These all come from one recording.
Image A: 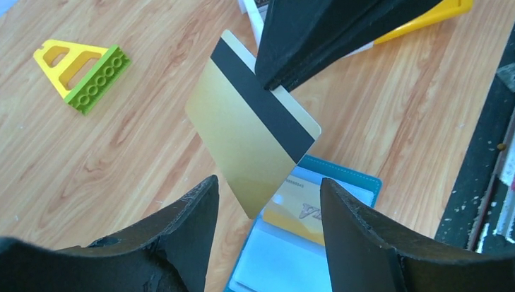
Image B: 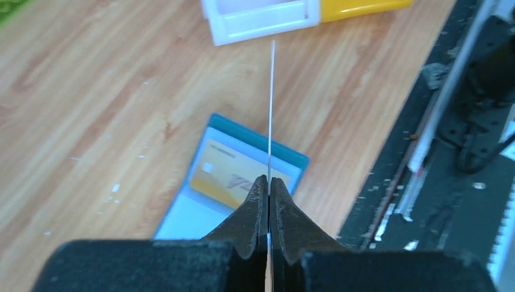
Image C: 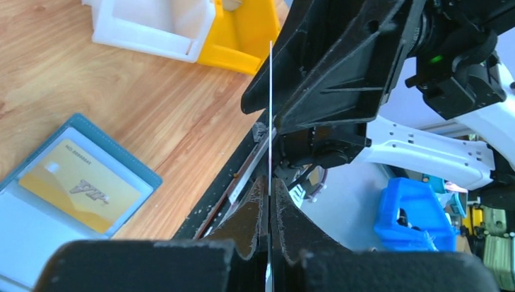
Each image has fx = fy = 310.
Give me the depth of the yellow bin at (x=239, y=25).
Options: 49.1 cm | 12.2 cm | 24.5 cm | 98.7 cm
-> 49.1 cm
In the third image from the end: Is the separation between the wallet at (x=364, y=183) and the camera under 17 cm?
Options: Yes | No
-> No
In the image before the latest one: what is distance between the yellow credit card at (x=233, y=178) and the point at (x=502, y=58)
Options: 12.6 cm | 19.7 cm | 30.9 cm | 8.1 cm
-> 30.9 cm
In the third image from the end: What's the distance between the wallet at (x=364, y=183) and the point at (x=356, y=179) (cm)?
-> 0.7 cm
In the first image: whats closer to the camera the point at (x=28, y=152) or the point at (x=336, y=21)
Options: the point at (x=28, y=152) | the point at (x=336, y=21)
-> the point at (x=336, y=21)
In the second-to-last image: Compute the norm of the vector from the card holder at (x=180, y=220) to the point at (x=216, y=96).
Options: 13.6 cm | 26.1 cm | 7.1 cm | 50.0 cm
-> 13.6 cm
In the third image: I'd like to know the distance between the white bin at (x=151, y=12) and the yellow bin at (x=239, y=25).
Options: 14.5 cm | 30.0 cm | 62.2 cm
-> 14.5 cm
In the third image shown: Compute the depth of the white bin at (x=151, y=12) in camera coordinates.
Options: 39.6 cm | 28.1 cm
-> 39.6 cm
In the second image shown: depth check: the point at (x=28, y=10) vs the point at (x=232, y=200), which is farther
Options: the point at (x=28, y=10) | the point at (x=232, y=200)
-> the point at (x=28, y=10)
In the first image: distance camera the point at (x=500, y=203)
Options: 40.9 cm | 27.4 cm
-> 27.4 cm
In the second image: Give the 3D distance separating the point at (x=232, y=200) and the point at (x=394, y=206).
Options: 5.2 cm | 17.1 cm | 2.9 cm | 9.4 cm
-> 17.1 cm
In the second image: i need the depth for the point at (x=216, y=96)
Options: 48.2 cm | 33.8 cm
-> 33.8 cm
